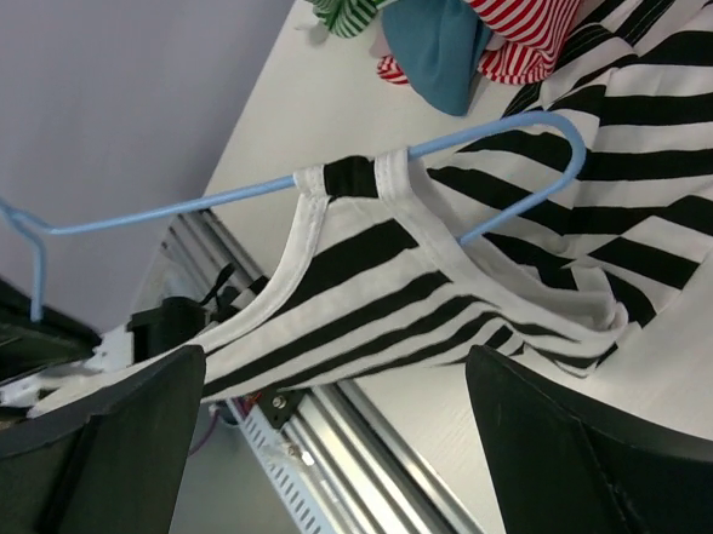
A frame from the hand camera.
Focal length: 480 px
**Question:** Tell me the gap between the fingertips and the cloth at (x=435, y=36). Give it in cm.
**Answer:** 36.0

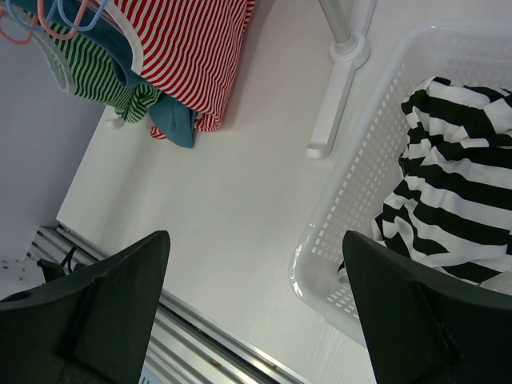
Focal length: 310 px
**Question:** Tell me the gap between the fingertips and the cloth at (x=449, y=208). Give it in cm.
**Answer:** 23.7

